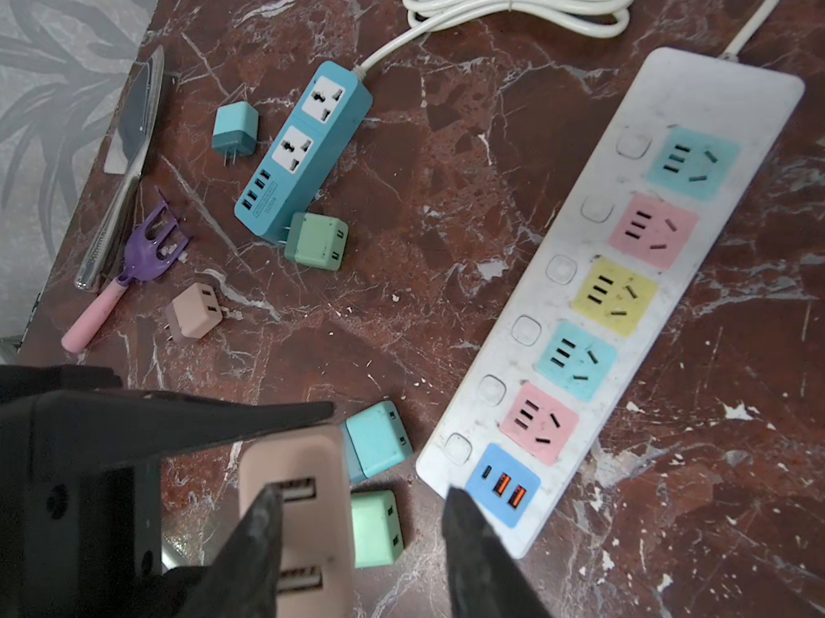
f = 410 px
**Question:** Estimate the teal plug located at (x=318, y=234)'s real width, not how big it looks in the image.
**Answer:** Approximately 2.0 inches

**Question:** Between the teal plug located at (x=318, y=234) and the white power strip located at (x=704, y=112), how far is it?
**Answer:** Approximately 10.6 inches

